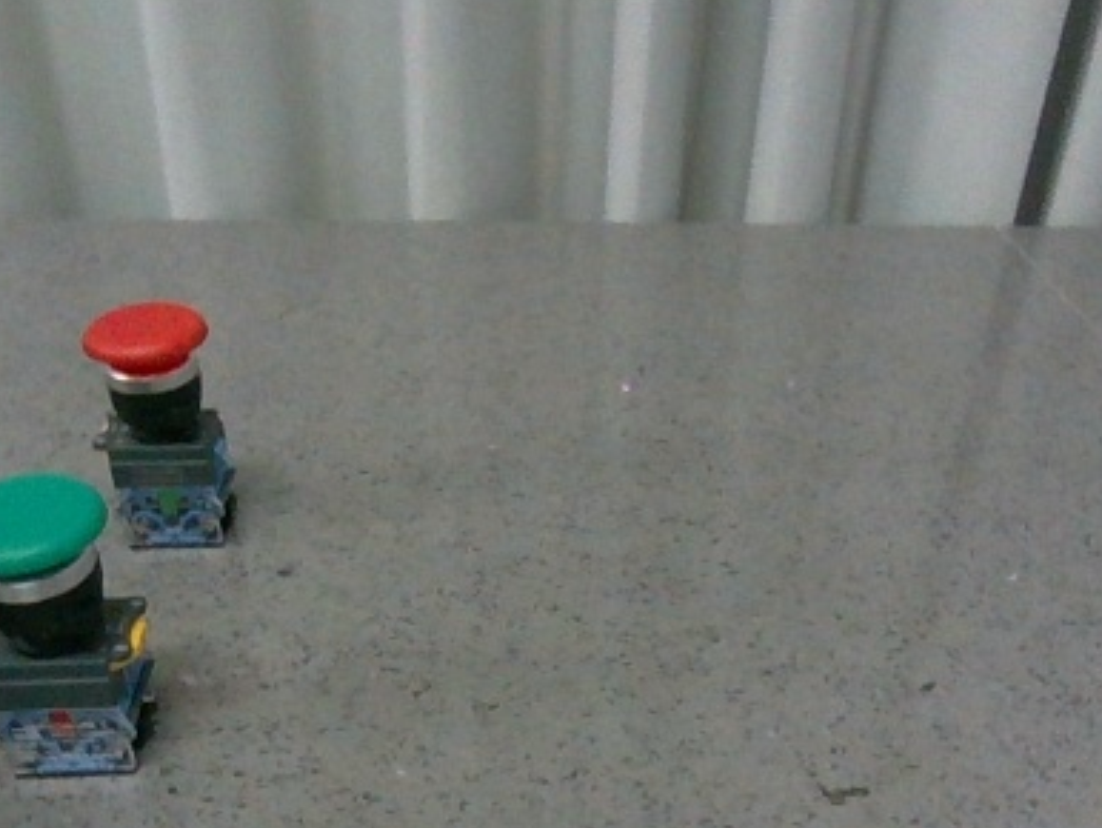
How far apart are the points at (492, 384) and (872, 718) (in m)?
0.234
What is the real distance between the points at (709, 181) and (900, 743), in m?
0.484
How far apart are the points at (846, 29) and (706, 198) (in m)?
0.126
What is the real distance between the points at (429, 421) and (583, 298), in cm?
15.2
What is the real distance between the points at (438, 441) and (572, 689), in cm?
15.2
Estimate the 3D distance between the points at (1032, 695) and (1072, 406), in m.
0.199
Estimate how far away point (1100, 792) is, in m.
0.298
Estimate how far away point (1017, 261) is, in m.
0.625
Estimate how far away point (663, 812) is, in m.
0.291
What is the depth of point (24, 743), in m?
0.292
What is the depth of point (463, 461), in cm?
43.6
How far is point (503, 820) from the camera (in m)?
0.288
